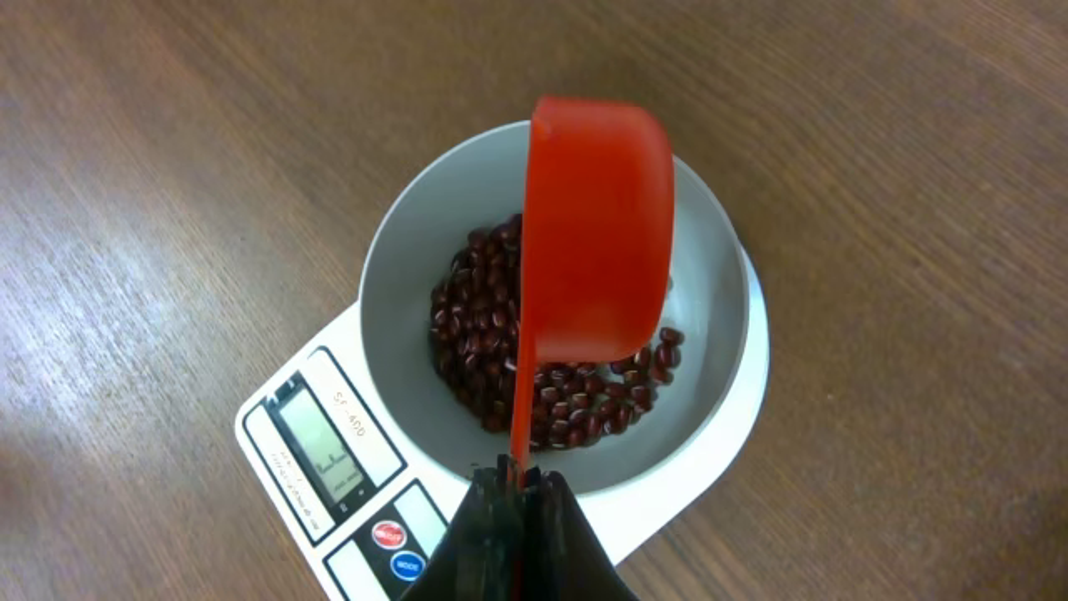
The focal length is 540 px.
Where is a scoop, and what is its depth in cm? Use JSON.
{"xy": [598, 206], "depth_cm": 10.3}
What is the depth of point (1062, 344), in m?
0.217
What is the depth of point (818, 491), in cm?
21.7
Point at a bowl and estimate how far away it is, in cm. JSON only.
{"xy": [461, 197], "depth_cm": 19.7}
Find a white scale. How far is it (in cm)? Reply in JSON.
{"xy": [364, 498], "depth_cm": 22.6}
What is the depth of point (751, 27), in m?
0.274
